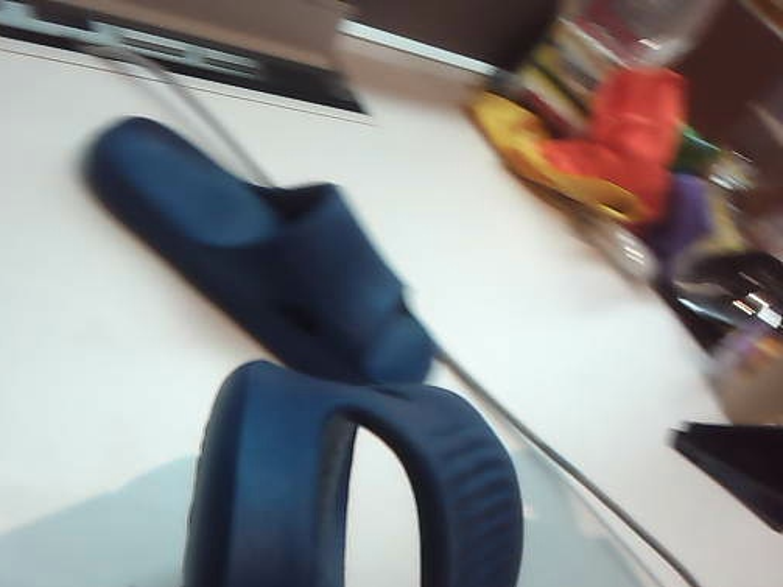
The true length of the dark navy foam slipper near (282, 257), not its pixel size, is 28 cm.
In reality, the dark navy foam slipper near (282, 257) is 11 cm wide.
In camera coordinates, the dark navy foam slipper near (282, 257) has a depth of 44 cm.
